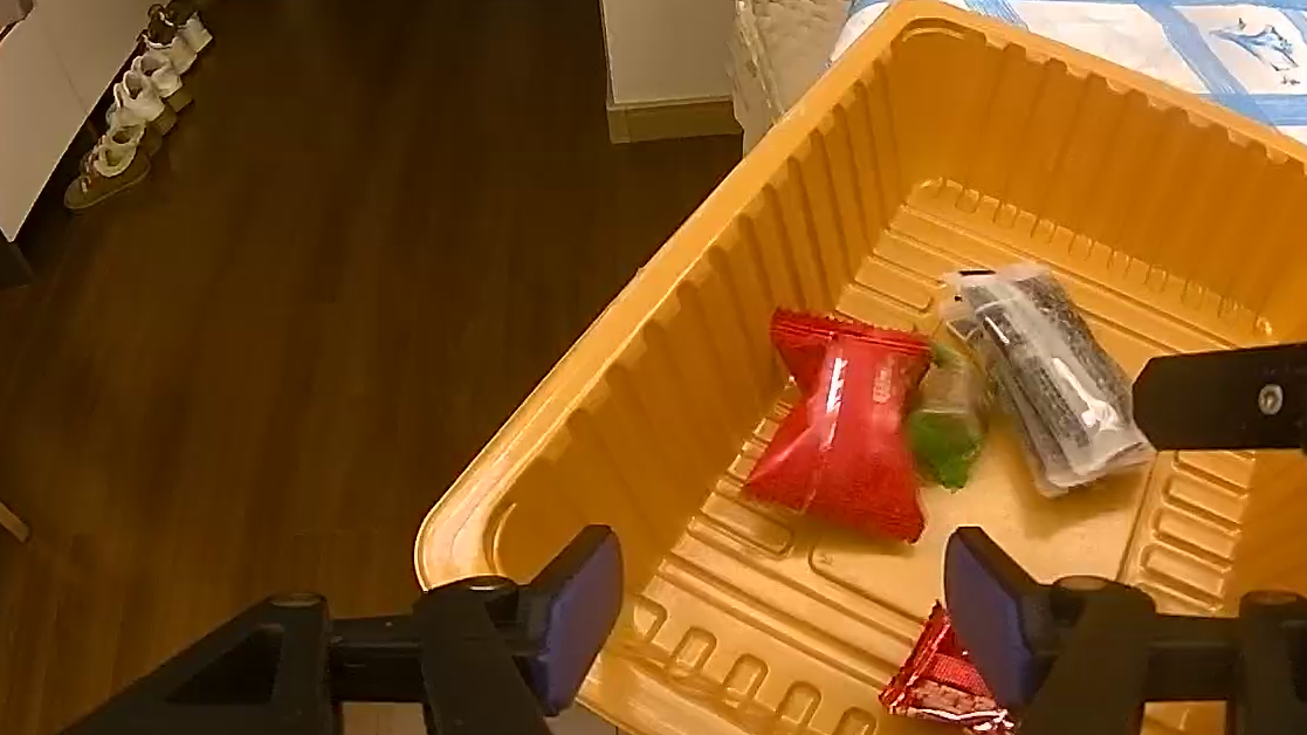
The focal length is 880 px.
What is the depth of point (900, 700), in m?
0.204
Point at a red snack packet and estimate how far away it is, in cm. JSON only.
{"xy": [836, 459], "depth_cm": 23.7}
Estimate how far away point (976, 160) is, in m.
0.336
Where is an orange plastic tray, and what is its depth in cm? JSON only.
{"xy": [958, 137], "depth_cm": 33.4}
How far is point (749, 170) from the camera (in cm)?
25.3
